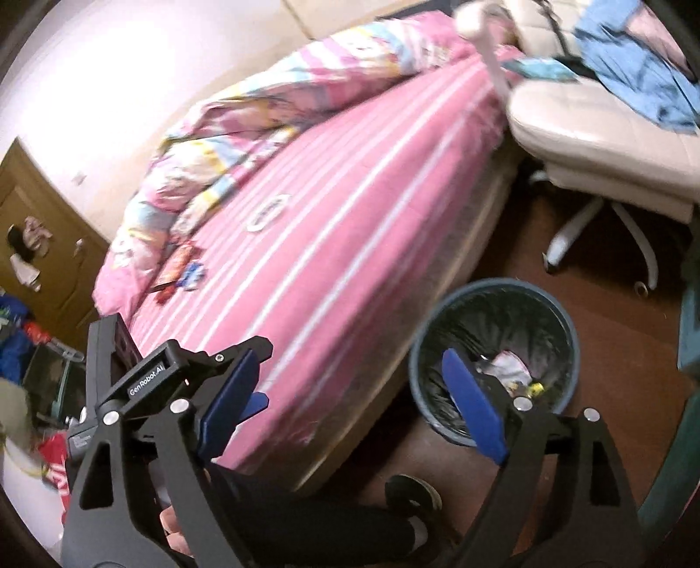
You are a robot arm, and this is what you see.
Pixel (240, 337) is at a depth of 0.362 m.
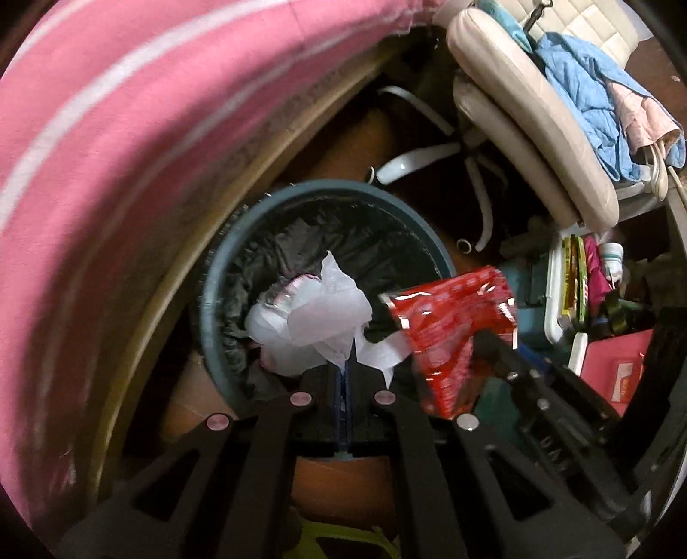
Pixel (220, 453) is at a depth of 0.053 m.
